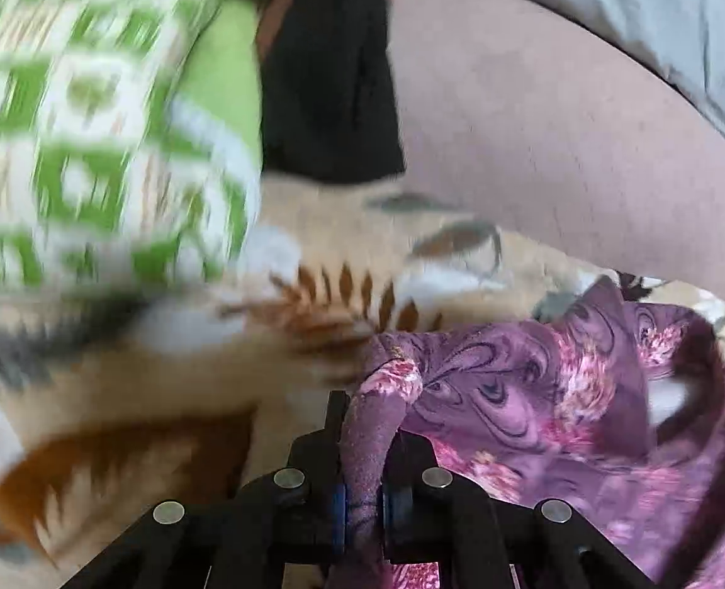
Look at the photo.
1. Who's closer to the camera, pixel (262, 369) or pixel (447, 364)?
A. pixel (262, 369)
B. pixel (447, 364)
B. pixel (447, 364)
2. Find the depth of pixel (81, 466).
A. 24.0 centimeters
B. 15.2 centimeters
B. 15.2 centimeters
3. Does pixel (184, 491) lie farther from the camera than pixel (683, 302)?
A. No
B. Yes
A. No
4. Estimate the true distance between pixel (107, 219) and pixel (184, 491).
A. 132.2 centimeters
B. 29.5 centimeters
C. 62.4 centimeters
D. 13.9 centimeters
D. 13.9 centimeters
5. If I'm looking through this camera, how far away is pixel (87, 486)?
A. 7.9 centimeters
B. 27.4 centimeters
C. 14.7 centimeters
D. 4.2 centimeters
C. 14.7 centimeters
